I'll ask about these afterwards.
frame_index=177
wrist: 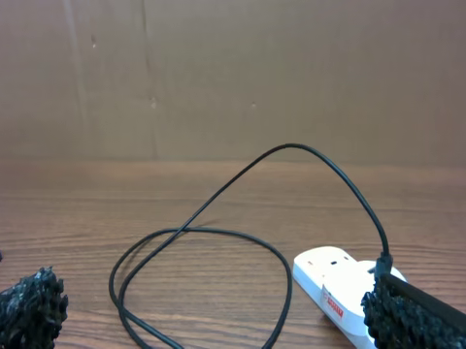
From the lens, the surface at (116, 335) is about 28 cm away.
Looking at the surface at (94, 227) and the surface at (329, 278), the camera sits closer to the surface at (329, 278).
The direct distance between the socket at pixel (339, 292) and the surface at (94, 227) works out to 32 cm.
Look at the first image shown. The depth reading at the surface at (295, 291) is 33 cm.
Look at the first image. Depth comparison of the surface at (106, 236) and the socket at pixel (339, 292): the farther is the surface at (106, 236).
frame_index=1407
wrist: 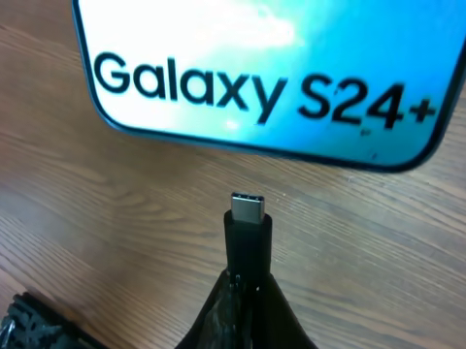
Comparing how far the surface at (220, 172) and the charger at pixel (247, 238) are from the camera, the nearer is the charger at pixel (247, 238).
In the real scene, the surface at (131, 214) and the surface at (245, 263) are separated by 40 cm, point to point.
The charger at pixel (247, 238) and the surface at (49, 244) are 50 cm apart.
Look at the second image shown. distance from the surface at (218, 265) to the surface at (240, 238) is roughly 34 cm
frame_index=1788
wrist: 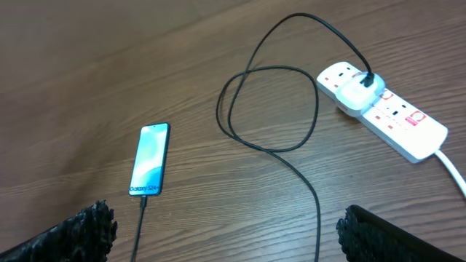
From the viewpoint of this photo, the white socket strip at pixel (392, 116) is 35 cm away.
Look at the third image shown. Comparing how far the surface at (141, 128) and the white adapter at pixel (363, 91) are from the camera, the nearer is the white adapter at pixel (363, 91).
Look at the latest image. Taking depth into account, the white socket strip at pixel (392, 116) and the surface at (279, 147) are 18 cm apart.
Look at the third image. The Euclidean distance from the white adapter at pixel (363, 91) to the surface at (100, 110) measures 62 cm.
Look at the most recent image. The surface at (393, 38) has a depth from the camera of 44 cm.
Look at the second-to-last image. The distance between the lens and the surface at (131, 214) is 45 cm.
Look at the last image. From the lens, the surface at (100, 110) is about 64 cm away.
